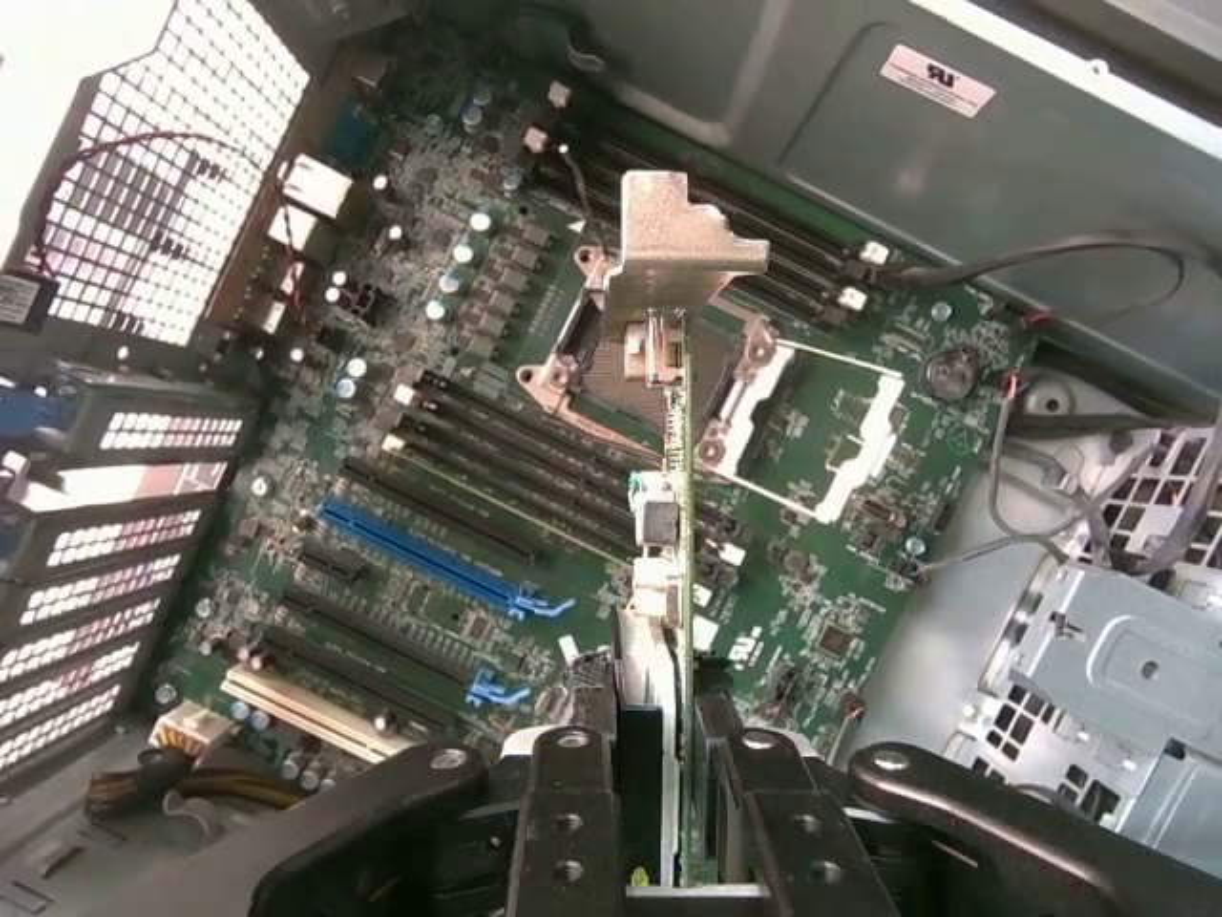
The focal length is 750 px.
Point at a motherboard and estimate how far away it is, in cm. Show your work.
Pixel: (405, 581)
Opposite edges: (268, 351), (894, 626)
Span in the image = √((894 − 268)² + (626 − 351)²) = 684 px
Actual span ≈ 29.3 cm
Depth = focal length × actual span ÷ span in the image = 750 × 29.3 ÷ 684 = 32.1 cm
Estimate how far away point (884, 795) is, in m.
0.10
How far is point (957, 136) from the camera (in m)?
0.23
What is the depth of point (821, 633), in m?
0.33
